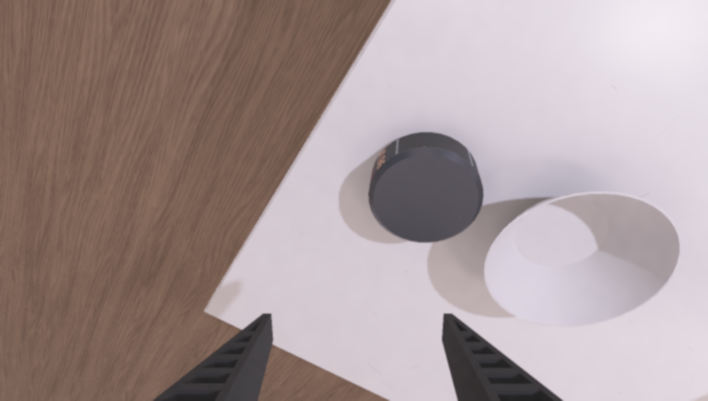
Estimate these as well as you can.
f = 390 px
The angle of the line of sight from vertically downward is 34 deg.
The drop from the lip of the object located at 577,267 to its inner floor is 41 millimetres.
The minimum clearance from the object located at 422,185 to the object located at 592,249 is 20 millimetres.
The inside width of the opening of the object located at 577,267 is 130 millimetres.
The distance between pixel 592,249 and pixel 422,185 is 167 millimetres.
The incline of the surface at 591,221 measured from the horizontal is 0 deg.
